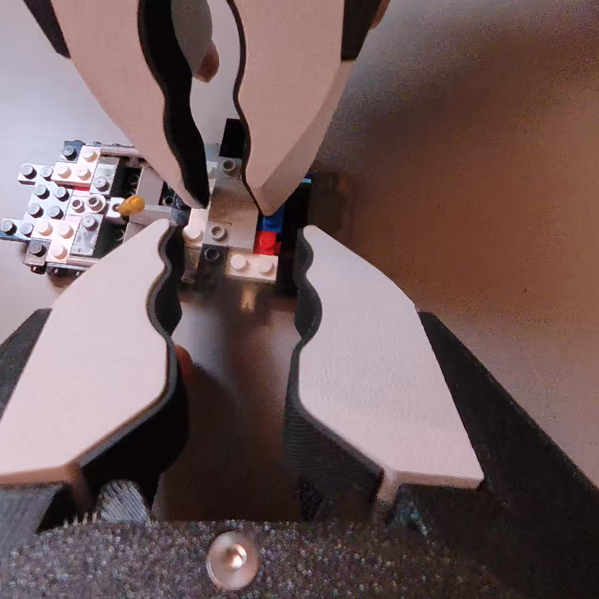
Input: Please verify whether the lens is less than 0.05 m from the spot at (x=142, y=51). Yes or no?
Output: No.
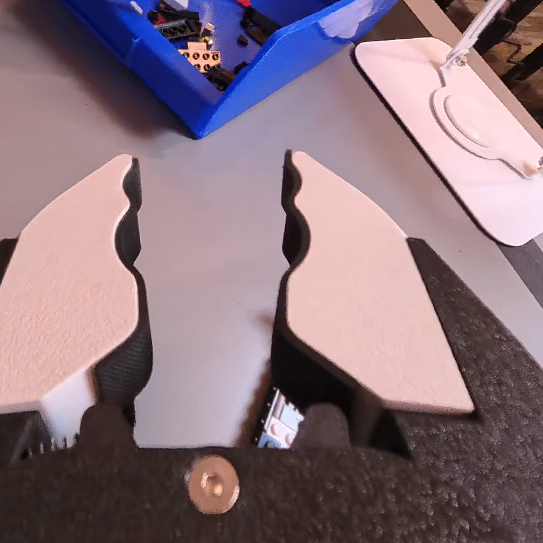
Input: Please verify whether the lens is less than 0.1 m from the spot at (x=279, y=186). Yes or no?
Output: No.
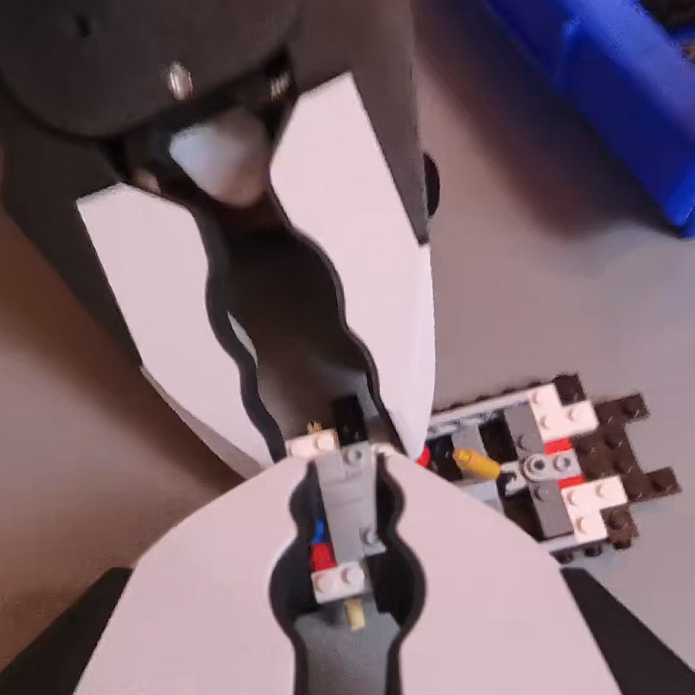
Input: Please verify whether the lens is less than 0.2 m from the spot at (x=409, y=666). Yes or no?
Output: Yes.
